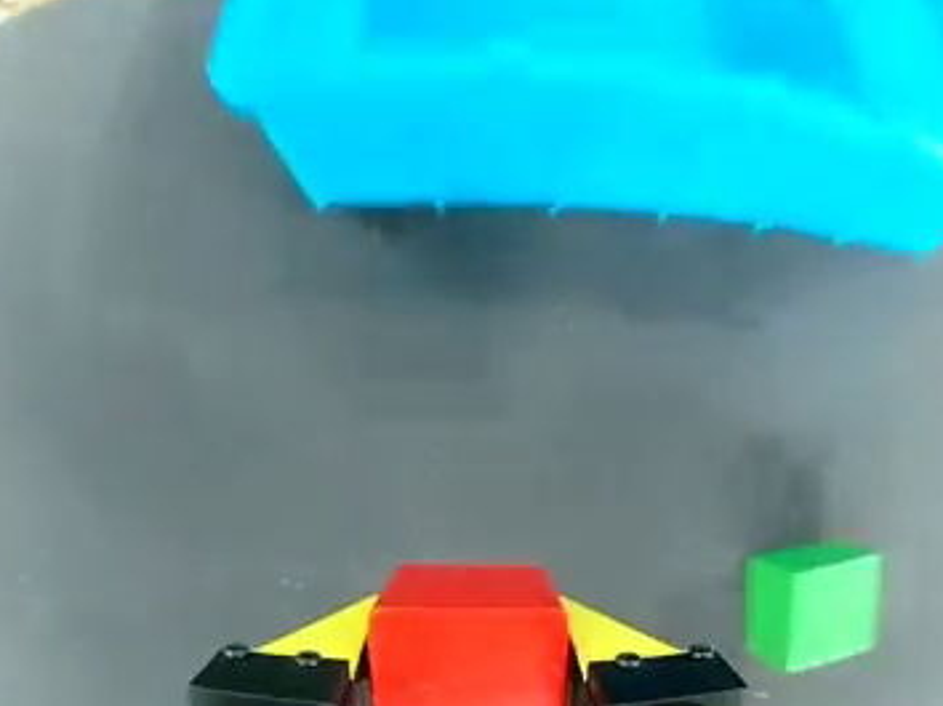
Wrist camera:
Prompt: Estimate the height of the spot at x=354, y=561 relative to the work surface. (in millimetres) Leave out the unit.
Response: 0

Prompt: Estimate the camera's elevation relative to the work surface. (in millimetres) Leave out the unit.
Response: 156

